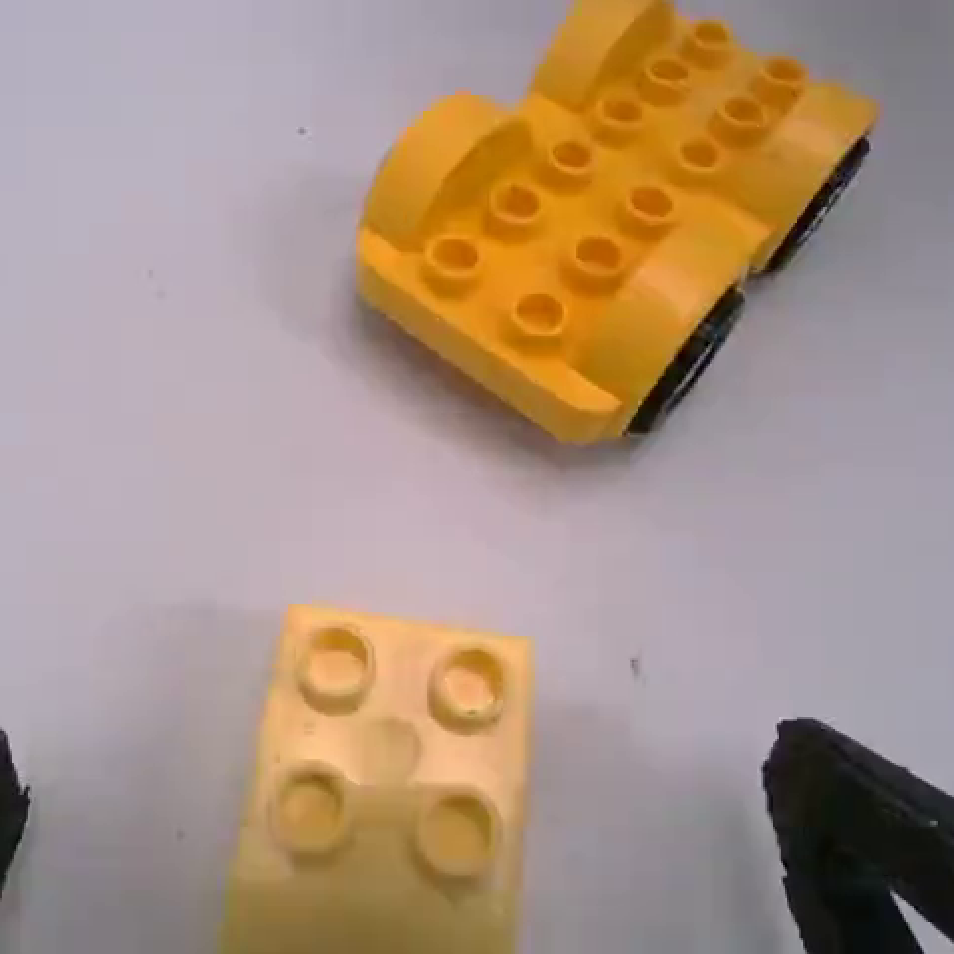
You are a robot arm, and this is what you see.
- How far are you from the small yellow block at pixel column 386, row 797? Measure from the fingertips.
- Around 0.007 metres, I'd say.
